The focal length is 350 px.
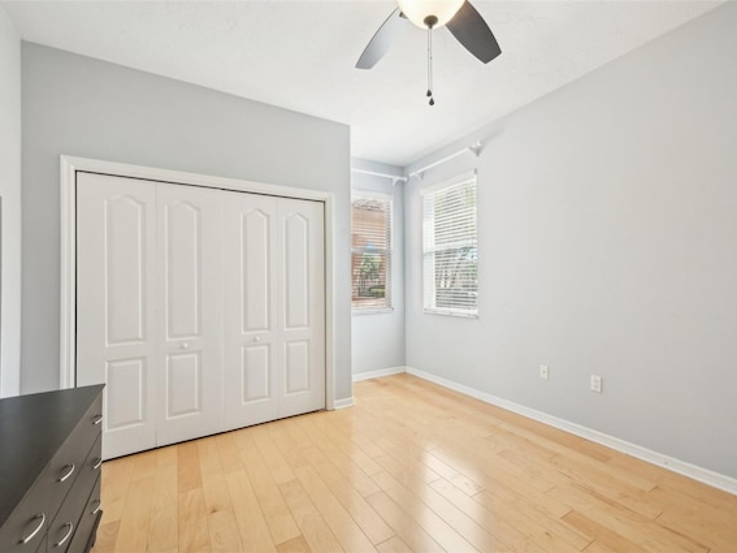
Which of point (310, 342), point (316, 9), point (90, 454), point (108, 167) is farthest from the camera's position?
point (310, 342)

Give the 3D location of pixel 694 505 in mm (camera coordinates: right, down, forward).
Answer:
(1779, 1246, 1823)

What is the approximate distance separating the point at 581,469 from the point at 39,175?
402 cm

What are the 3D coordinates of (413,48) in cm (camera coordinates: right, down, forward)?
(31, -154, 234)

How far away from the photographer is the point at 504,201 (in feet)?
10.8

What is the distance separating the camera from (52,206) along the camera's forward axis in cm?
238

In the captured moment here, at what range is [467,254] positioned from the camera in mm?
3775

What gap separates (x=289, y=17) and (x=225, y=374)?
2.59 m

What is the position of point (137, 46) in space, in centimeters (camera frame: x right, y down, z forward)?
(-154, -154, 240)

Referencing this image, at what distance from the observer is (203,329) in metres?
2.83

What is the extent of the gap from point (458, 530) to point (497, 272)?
89.8 inches

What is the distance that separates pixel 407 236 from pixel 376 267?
23.5 inches

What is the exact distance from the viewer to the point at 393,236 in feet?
15.2

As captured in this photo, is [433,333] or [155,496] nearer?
[155,496]

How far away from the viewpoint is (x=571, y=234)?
9.07ft

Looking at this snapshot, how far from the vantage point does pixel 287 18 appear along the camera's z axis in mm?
2119

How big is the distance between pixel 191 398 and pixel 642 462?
3285 mm

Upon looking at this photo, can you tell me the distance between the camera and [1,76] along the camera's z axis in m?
2.04

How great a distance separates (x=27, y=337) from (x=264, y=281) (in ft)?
4.99

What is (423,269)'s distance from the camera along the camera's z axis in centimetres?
438

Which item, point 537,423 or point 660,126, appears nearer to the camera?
point 660,126

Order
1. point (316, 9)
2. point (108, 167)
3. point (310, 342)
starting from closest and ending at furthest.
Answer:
point (316, 9), point (108, 167), point (310, 342)

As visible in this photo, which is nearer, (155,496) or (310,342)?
(155,496)
